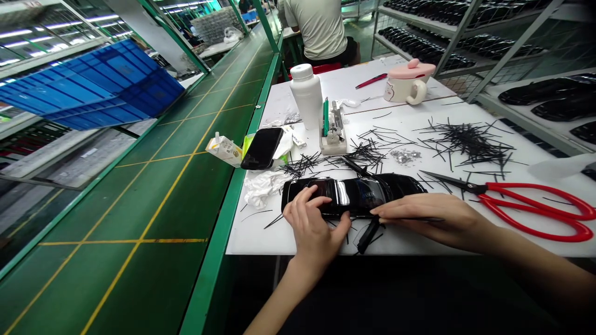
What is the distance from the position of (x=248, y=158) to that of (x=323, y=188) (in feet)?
0.91

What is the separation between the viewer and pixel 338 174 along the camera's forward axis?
12.47 inches

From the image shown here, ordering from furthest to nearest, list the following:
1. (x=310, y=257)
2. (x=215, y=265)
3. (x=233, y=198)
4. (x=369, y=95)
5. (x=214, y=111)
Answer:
(x=214, y=111) → (x=369, y=95) → (x=233, y=198) → (x=215, y=265) → (x=310, y=257)

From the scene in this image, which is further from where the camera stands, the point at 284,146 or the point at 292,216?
the point at 284,146

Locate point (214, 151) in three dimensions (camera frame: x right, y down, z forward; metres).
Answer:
(-0.207, -0.050, 0.341)

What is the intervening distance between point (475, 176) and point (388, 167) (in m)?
0.14

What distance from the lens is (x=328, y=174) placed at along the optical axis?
0.32 meters

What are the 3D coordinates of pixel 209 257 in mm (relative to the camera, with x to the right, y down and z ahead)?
(-186, 236, 290)

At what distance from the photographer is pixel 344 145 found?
1.074 ft

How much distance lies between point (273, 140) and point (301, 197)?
0.885 feet

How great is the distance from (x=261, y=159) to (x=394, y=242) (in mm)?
395

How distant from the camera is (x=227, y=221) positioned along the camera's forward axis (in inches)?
12.91

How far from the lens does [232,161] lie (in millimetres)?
387

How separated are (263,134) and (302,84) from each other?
0.19m

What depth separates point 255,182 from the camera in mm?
325

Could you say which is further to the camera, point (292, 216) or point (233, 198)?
point (233, 198)

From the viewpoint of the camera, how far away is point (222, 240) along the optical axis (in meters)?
0.30

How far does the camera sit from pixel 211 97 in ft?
2.78

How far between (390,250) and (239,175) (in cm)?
38.4

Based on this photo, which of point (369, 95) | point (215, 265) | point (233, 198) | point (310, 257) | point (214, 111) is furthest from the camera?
point (214, 111)

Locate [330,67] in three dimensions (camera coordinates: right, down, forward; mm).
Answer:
(241, -1210, 1349)

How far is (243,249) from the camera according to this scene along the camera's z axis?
0.28 metres
